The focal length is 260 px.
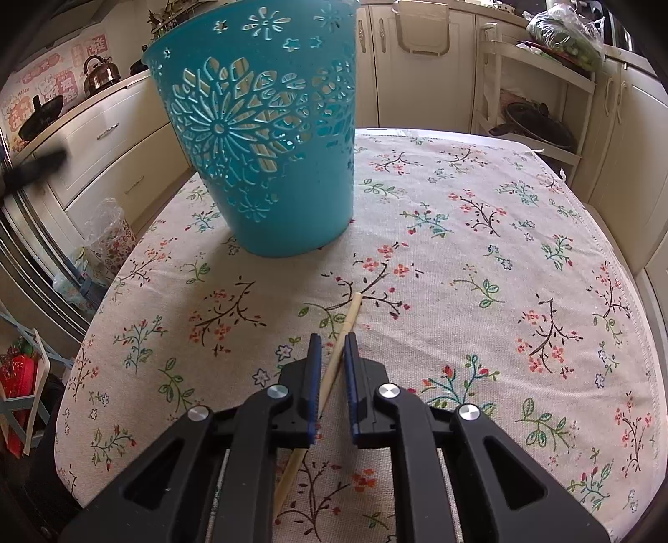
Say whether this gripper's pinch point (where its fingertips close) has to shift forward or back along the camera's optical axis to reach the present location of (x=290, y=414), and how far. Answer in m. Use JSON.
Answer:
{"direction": "back", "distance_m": 0.058}

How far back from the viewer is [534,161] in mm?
242

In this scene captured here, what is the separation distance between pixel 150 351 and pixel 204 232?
0.12 meters

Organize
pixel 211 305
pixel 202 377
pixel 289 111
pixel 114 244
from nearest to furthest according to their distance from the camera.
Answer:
pixel 289 111 < pixel 202 377 < pixel 211 305 < pixel 114 244

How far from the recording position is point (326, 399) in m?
0.11

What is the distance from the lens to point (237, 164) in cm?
11.8

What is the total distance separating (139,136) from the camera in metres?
0.88

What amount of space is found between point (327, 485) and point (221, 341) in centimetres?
10.0

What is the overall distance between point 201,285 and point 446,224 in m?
0.19

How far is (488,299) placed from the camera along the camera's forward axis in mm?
136

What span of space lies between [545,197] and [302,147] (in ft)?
0.83

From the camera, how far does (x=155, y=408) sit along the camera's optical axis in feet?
0.37

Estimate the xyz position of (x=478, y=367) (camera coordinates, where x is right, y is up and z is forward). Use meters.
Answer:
(0.073, -0.045, 0.111)

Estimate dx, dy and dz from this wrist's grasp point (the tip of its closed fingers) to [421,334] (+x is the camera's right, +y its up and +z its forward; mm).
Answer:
(45, 8, 0)

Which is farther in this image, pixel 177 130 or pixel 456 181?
pixel 456 181

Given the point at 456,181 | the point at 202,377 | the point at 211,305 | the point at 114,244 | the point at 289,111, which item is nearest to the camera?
the point at 289,111

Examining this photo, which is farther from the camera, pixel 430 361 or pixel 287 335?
pixel 287 335

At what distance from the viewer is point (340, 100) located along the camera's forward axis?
0.366 feet

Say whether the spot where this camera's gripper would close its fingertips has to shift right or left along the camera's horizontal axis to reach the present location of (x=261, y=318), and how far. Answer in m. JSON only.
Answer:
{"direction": "left", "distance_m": 0.045}

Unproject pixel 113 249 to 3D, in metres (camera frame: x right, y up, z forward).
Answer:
(-0.827, 0.113, 0.695)

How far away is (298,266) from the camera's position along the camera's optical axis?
0.17 metres

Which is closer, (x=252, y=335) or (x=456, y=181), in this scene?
(x=252, y=335)

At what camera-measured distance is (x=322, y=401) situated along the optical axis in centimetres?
11.3

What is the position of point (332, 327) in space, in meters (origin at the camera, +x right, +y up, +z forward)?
(-0.001, -0.026, 0.140)

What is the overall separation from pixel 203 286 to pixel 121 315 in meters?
0.09

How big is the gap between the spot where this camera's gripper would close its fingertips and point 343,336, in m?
0.01

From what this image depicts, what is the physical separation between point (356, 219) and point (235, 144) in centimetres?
11.2
